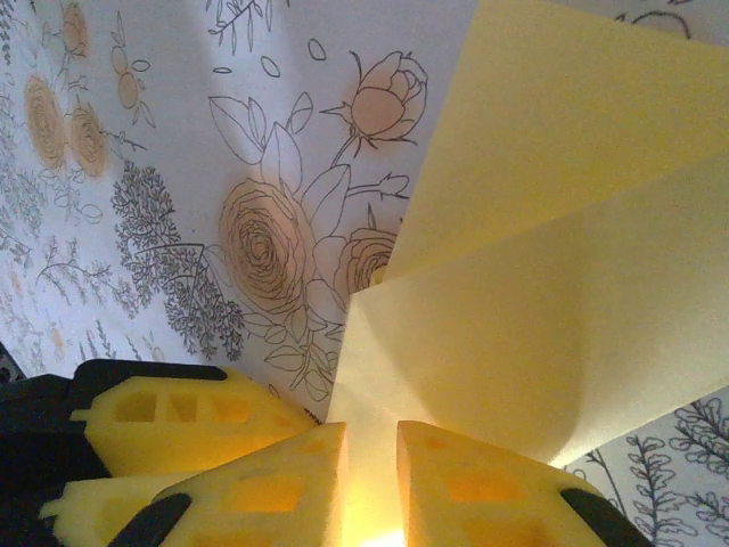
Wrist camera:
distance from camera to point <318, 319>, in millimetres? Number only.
120

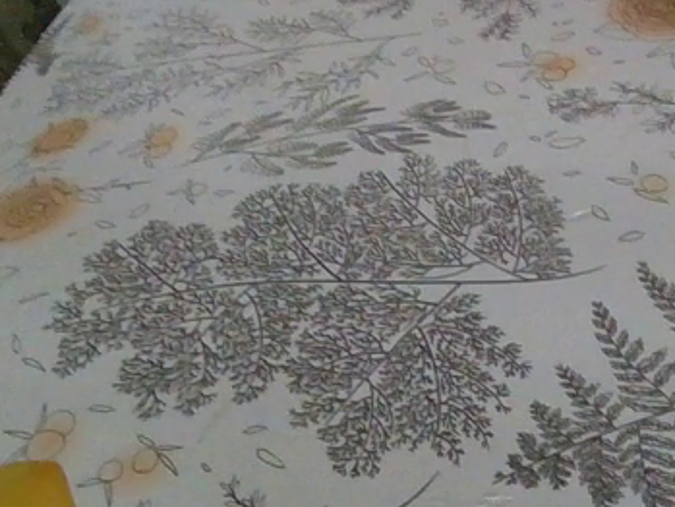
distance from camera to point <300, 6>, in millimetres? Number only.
327

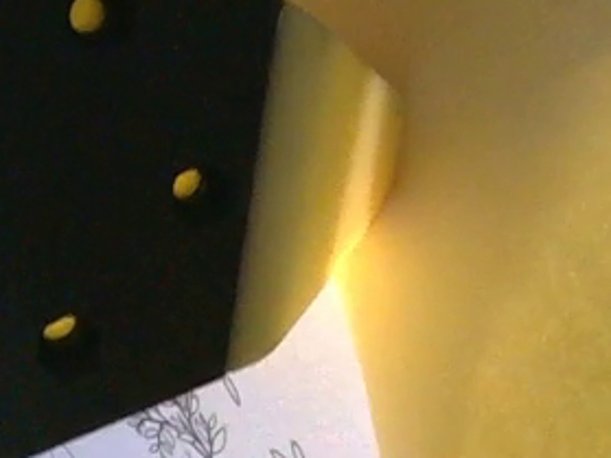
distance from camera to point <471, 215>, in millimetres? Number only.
105

